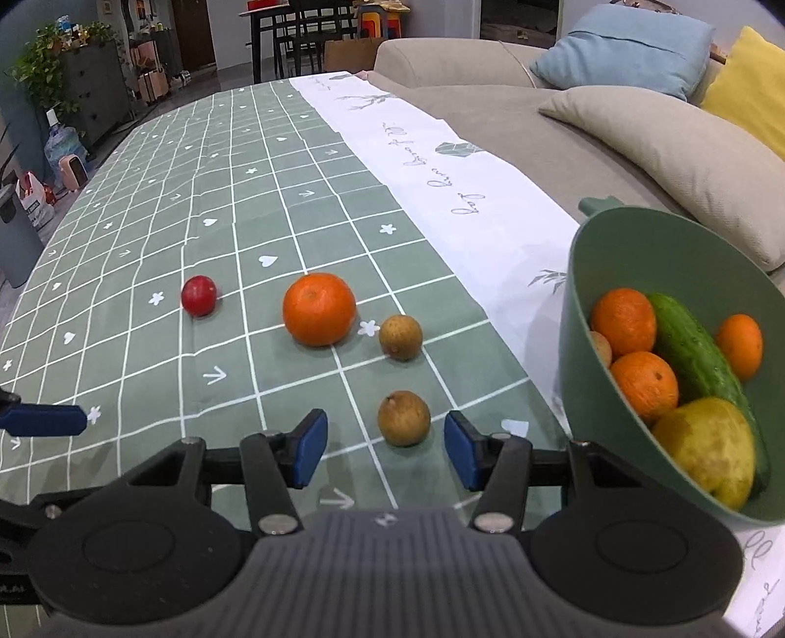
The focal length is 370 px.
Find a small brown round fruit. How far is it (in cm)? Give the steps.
Location: (405, 415)
Opposite edges: (404, 390), (404, 446)
Span in pixels = 446 - 390 = 56 px
True span ≈ 2.6 cm
Depth = focal length * true span / span in pixels = 370 * 2.6 / 56 = 17.2 cm
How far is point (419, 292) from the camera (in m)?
0.24
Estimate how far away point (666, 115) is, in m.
0.33
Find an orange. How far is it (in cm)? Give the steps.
Location: (320, 308)
Opposite edges: (282, 309), (355, 309)
Span in pixels = 355 - 282 = 73 px
True span ≈ 4.1 cm
Depth = focal length * true span / span in pixels = 370 * 4.1 / 73 = 20.8 cm
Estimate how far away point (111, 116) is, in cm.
208.7
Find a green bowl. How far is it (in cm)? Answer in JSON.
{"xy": [625, 247], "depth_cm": 18.4}
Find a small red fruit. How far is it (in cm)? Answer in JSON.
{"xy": [200, 293], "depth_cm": 22.1}
